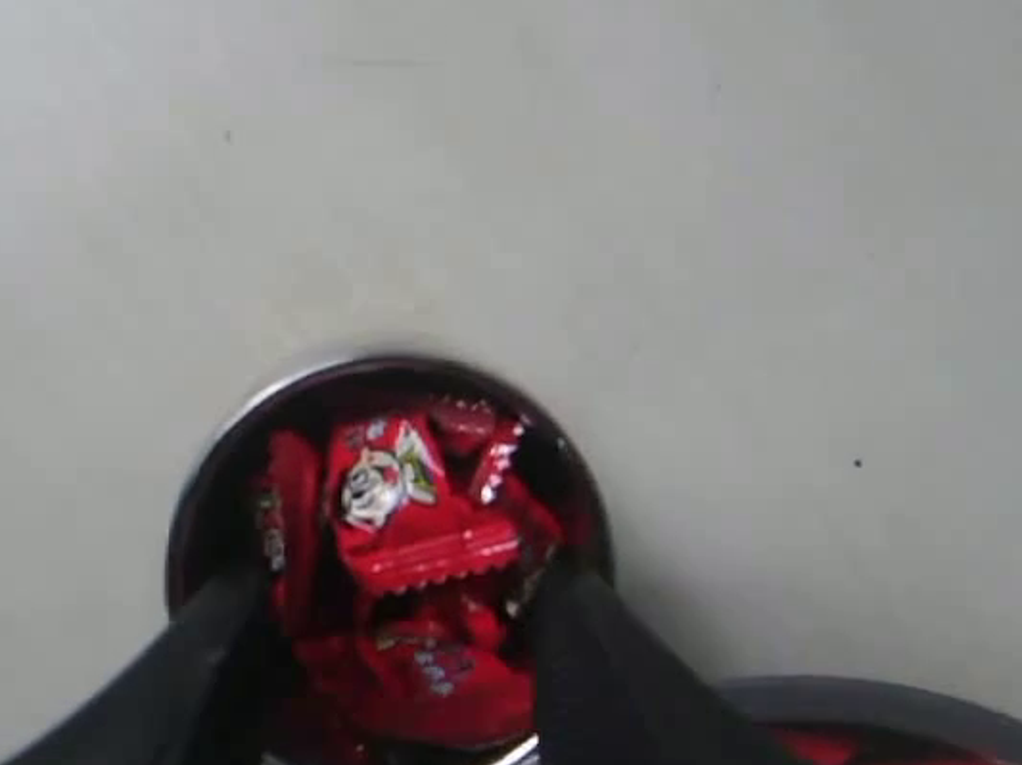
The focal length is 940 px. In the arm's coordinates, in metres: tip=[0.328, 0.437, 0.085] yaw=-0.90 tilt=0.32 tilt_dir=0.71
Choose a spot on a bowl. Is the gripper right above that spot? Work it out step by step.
Bowl: at (211, 528)
Where the gripper would land: (407, 587)
Error right in the picture ~ -0.031 m
Error up in the picture ~ 0.008 m
Picture right, in the arm's axes = (cos(yaw), sin(yaw)) = (cos(-0.90), sin(-0.90)) = (0.622, -0.783)
Picture up, in the arm's axes = (-sin(yaw), cos(yaw)) = (0.783, 0.622)
Move = error right * picture right + error up * picture up = -0.031 * (0.622, -0.783) + 0.008 * (0.783, 0.622) = (-0.013, 0.029) m
Target = tip + move = (0.328, 0.437) + (-0.013, 0.029) = (0.315, 0.466) m
Distance to move = sqrt((-0.013)**2 + 0.029**2) = 0.032 m
Lined up (within 0.02 m)? 0.032 >= 0.02, so no
